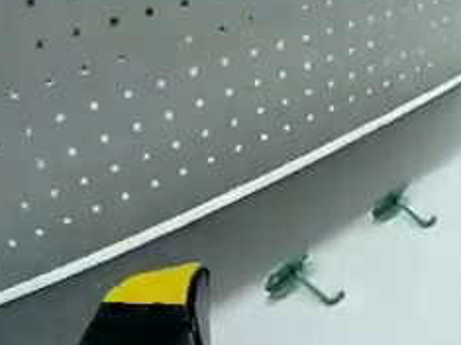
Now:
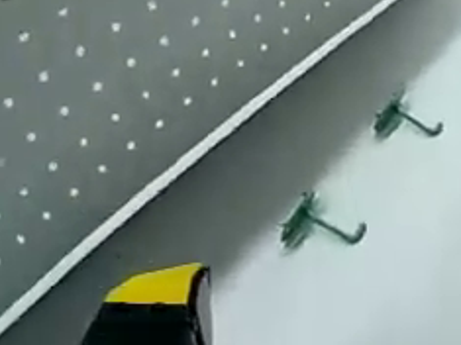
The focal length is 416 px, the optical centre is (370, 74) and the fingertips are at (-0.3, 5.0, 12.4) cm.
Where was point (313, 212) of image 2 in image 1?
[300, 273]
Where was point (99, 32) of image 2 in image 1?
[146, 83]
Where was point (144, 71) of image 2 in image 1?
[178, 124]
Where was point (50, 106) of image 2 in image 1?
[93, 131]
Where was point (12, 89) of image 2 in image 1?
[65, 108]
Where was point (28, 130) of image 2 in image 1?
[70, 145]
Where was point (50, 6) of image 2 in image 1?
[110, 52]
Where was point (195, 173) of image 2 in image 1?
[205, 223]
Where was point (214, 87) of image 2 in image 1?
[237, 153]
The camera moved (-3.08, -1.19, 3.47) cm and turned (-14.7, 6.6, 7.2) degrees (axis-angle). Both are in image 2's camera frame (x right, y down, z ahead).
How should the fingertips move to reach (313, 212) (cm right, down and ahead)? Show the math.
In image 1: (300, 273)
Lens distortion: too large to triangulate
Depth ≈ 25.6 cm
Right of the camera ≈ -3.7 cm
Down from the camera ≈ 8.9 cm
Offset = (right, down, depth) - fingertips = (-3.7, 8.9, 25.6) - (-0.3, 5.0, 12.4) = (-3.4, 3.9, 13.2) cm
Between the fingers? no
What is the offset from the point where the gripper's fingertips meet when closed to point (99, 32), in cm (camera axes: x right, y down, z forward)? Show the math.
In image 1: (146, 83)
Lens distortion: too large to triangulate
Depth ≈ 19.4 cm
Right of the camera ≈ -15.0 cm
Down from the camera ≈ -2.3 cm
Offset = (right, down, depth) - fingertips = (-15.0, -2.3, 19.4) - (-0.3, 5.0, 12.4) = (-14.7, -7.3, 7.0) cm
Between the fingers? no
